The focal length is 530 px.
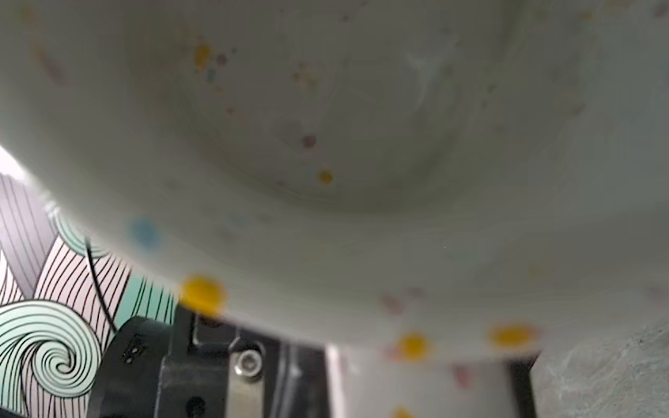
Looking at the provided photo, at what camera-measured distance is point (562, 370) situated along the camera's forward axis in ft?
1.888

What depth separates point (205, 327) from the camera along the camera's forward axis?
0.148 m

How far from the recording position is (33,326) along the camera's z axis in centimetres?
69.2

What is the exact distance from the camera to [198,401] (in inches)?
5.59

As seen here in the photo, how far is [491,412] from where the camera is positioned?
51 mm

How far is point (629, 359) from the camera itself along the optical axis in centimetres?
49.2

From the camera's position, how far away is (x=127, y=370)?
21.2 centimetres

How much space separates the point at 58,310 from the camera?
68.5cm

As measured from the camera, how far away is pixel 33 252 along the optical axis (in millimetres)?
663
